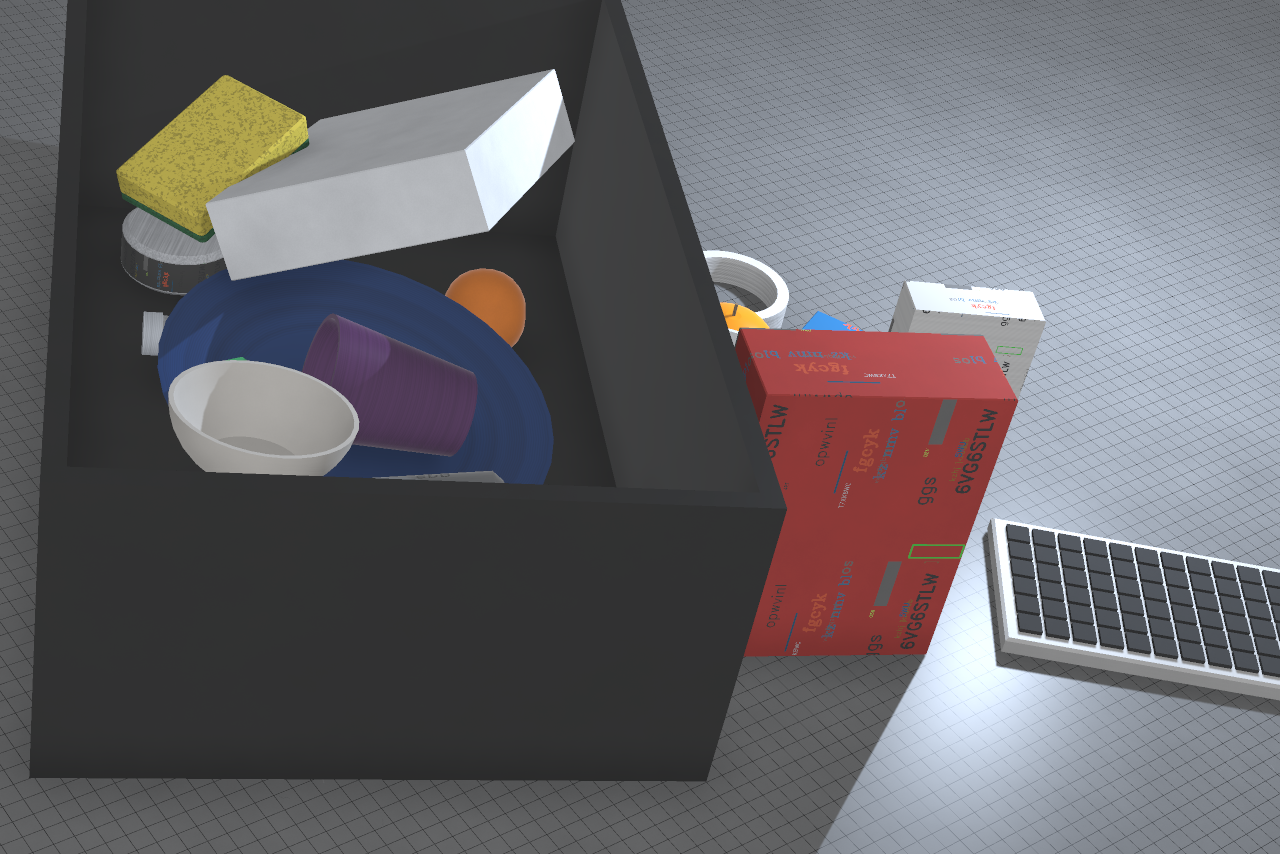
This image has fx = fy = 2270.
Q1. Has the box at x=395, y=177 got more than 3 meters of space between it and the camera?
A1. no

Q2. Between the spot at pixel x=860, y=322 and the cup at x=394, y=388, which is nearer the lens?
A2. the cup at x=394, y=388

Q3. Is it the case that the spot at pixel x=919, y=536 is closer to the camera than the spot at pixel x=177, y=294?
A3. yes

Q4. The sponge at x=209, y=154 is how far from the camera?
A4. about 1.53 meters

Q5. how far away is the sponge at x=209, y=154 from the cup at x=394, y=388
A5. about 0.24 meters

Q6. how much further back is the spot at pixel x=553, y=418 compared to the spot at pixel x=153, y=593
A6. about 0.42 meters

